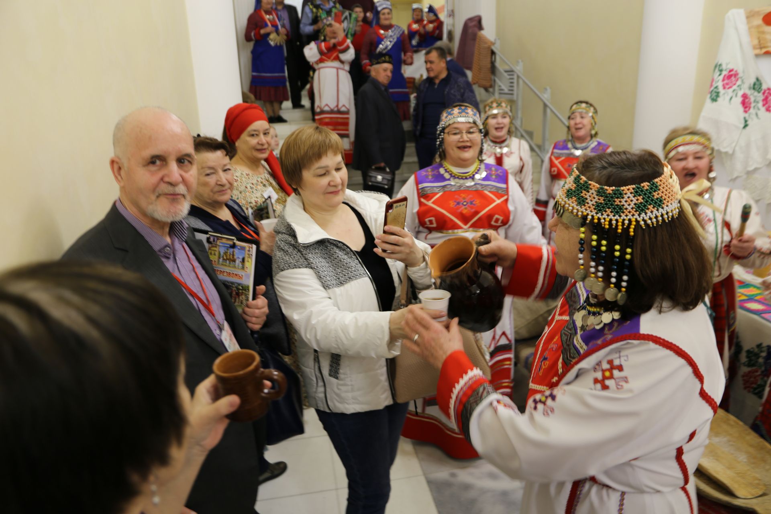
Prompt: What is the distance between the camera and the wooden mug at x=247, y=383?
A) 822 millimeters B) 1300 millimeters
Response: B

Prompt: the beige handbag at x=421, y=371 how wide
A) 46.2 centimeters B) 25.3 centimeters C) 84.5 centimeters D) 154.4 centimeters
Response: B

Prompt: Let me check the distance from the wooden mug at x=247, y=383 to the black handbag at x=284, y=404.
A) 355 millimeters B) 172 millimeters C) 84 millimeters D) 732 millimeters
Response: D

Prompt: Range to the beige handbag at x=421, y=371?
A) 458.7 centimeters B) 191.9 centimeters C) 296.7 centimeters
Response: B

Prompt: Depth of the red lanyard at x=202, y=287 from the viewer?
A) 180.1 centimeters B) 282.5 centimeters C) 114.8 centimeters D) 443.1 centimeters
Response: A

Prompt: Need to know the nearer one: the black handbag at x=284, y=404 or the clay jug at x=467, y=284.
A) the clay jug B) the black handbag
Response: A

